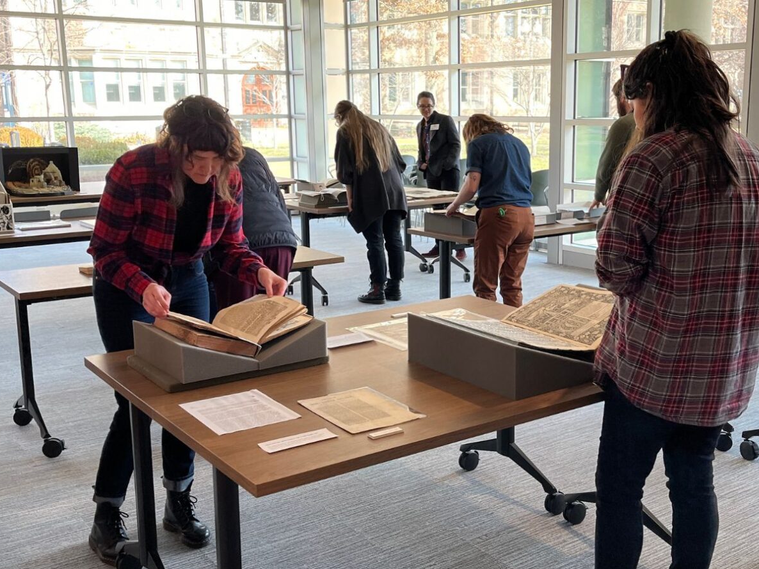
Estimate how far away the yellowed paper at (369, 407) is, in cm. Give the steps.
Edge pixels: (299, 401), (423, 417)
Actual size ~ 27.3 cm
Apparent size = sqrt((423 - 299)**2 + (417 - 401)**2) = 125 px
Focal length ~ 890 px
Distance = focal length * actual size / apparent size = 890 * 27.3 / 125 = 194.4 cm
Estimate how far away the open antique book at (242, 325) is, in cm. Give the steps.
Edge pixels: (169, 334), (305, 307)
Actual size ~ 34.3 cm
Apparent size = sqrt((305 - 169)**2 + (334 - 307)**2) = 139 px
Distance = focal length * actual size / apparent size = 890 * 34.3 / 139 = 219.6 cm
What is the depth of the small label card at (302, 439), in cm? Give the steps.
Edge pixels: (261, 449), (333, 432)
Actual size ~ 14.6 cm
Apparent size = sqrt((333 - 261)**2 + (449 - 432)**2) = 74 px
Distance = focal length * actual size / apparent size = 890 * 14.6 / 74 = 175.6 cm
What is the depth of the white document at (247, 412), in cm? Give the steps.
Edge pixels: (180, 404), (300, 416)
Actual size ~ 26.2 cm
Apparent size = sqrt((300 - 180)**2 + (416 - 404)**2) = 121 px
Distance = focal length * actual size / apparent size = 890 * 26.2 / 121 = 192.7 cm
